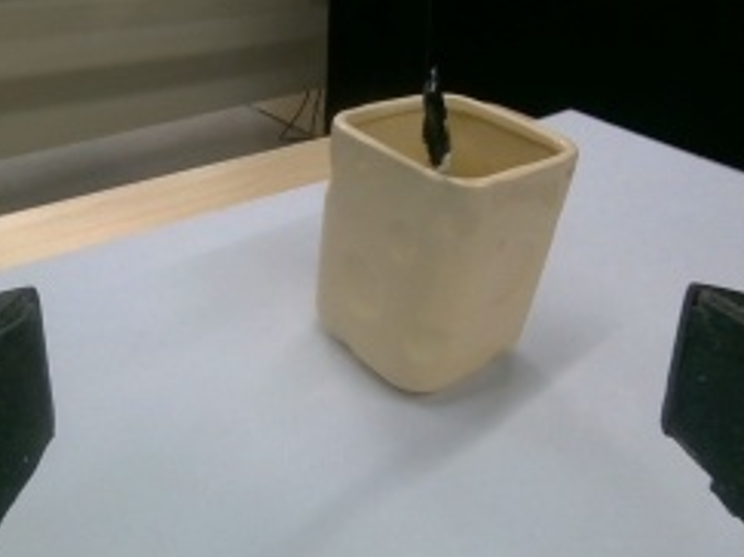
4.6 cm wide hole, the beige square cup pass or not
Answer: No
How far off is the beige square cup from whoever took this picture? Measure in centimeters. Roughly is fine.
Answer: 25
